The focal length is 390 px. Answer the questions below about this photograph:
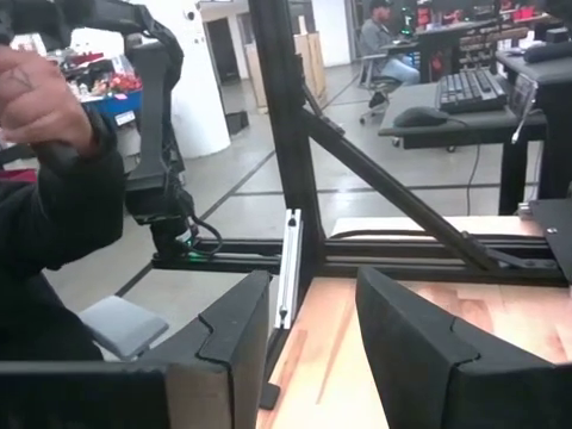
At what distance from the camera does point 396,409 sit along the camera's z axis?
0.265 feet

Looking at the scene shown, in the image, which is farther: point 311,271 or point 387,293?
point 311,271

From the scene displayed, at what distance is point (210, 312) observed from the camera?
0.251ft

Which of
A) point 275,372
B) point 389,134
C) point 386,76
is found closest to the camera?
point 275,372

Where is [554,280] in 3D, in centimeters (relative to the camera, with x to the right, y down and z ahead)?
(30.9, 7.6, 44.8)

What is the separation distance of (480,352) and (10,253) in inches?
21.82

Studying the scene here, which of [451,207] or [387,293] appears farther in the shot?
[451,207]

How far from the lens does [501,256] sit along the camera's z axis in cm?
46.7

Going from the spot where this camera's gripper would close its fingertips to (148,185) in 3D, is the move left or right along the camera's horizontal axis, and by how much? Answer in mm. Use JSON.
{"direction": "left", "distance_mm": 209}

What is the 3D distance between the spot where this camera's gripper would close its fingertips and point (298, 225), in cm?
39.6

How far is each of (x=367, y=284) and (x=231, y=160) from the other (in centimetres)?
413.2

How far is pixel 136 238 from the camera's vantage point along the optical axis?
2845mm

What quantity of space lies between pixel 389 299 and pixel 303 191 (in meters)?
0.41

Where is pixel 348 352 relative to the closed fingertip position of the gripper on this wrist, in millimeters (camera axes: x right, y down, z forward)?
(59, 128, 306)

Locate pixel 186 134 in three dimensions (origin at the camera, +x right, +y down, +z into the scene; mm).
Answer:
(-1035, -835, 3994)

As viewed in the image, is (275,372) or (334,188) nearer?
(275,372)

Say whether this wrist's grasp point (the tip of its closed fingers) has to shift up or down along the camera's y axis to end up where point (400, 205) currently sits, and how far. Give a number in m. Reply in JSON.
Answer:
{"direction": "up", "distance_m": 0.030}

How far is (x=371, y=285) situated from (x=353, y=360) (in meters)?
0.34

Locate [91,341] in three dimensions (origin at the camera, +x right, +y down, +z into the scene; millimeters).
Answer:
(-326, 212, 633)

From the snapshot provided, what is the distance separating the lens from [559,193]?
88.7 cm

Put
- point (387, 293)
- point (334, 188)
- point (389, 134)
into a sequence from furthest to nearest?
1. point (334, 188)
2. point (389, 134)
3. point (387, 293)

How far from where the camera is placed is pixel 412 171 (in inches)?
124.05

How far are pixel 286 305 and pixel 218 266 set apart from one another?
0.558 feet

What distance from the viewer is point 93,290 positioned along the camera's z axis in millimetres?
2291

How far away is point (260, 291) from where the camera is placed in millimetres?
88

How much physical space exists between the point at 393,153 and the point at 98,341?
130.77 inches

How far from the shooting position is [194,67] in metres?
3.78
